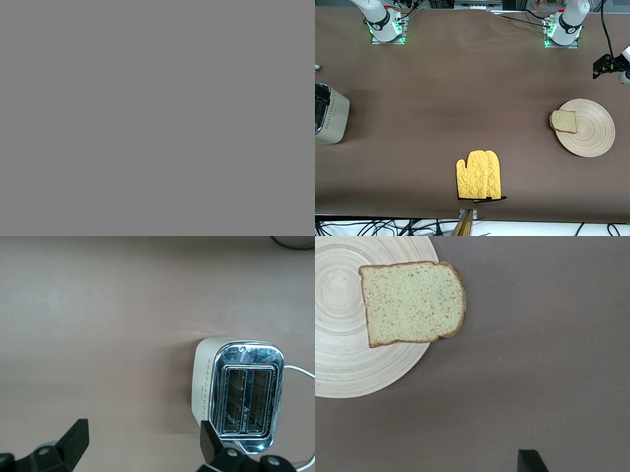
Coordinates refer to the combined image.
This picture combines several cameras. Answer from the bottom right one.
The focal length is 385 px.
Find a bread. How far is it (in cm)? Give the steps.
Location: (412, 301)
Edges: (364, 306), (465, 298)
Size in the image = sqrt((465 - 364)^2 + (306 - 298)^2) = 101 px
True size: about 14.2 cm
Depth = focal length * true size / size in the image = 385 * 14.2 / 101 = 54.1 cm
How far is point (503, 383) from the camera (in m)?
0.590
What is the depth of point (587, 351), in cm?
58.5
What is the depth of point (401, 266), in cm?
51.9
